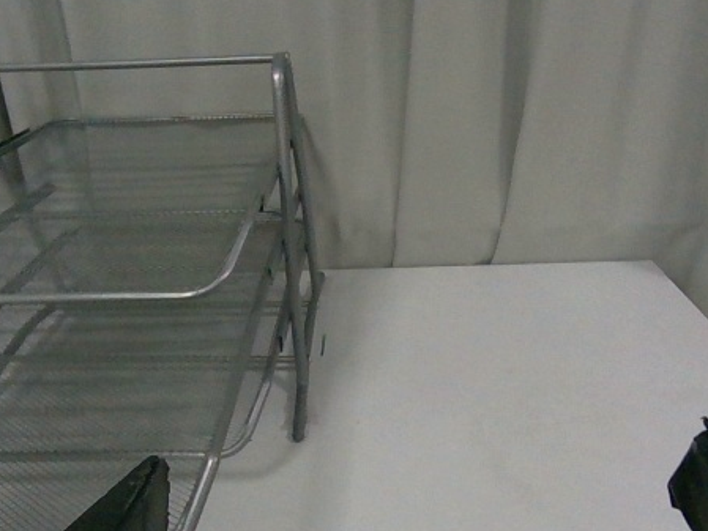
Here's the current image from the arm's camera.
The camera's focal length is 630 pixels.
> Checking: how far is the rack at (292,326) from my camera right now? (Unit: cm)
~52.3cm
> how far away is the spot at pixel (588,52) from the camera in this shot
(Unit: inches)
~23.8in
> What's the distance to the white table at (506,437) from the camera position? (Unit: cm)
~47.5cm
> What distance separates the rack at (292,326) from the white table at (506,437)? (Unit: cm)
~19.4cm
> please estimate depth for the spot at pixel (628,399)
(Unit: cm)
~51.4cm
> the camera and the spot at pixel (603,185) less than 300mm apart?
no
